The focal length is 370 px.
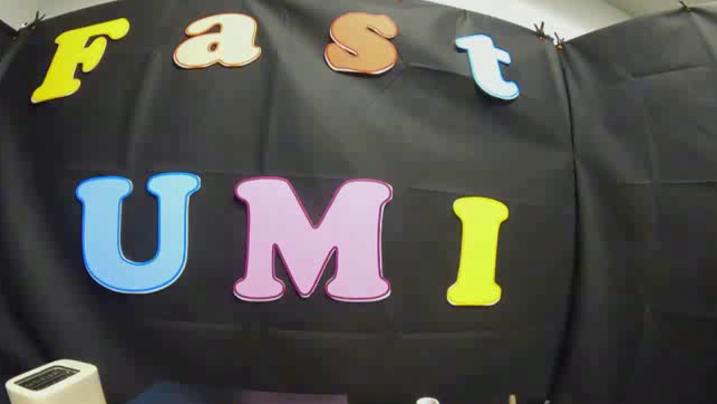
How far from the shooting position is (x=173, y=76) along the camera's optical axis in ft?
2.789

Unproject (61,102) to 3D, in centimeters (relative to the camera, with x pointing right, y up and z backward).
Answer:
(-84.1, 39.2, -76.9)

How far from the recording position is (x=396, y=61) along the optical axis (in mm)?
991

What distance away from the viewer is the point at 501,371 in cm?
85.0

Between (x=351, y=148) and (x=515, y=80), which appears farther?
(x=515, y=80)

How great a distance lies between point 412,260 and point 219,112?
0.638 meters

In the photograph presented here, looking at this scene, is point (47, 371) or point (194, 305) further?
point (194, 305)

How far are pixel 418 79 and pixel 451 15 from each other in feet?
1.350

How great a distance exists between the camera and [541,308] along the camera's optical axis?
3.005ft

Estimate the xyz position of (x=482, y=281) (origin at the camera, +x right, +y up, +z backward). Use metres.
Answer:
(0.325, -0.227, -0.892)

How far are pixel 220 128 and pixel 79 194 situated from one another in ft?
1.353

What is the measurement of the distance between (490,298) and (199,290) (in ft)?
2.389

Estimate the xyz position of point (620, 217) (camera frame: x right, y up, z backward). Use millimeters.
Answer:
(781, -9, -892)

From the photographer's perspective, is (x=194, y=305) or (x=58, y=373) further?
(x=194, y=305)

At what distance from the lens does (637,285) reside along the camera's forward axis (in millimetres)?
789

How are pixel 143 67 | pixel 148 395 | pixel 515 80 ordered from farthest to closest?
pixel 515 80 > pixel 143 67 > pixel 148 395

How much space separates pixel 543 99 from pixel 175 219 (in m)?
1.172

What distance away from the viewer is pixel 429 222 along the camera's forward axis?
2.935ft

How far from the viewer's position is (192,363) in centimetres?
70.4

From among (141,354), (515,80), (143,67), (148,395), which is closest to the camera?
(148,395)

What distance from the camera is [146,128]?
806 mm

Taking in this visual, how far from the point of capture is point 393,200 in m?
0.887

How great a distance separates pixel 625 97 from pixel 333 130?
965mm
